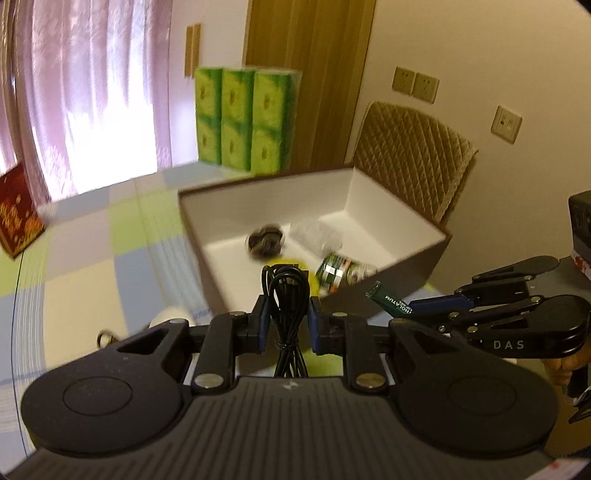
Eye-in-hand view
<question>Need depth of the checked tablecloth at [85, 255] from the camera. Reply in plain English.</question>
<answer>In camera coordinates, the checked tablecloth at [85, 255] has a depth of 0.389 m.</answer>
<question>Say whether the padded chair at [414, 163] sits closer to the lens than the brown box at [414, 266] does. True or false?</question>
<answer>False.</answer>
<question>From where this photo was taken, how far away is point [499, 387]? Reply in plain English.</question>
<answer>The camera sees point [499, 387] at a depth of 0.046 m.</answer>
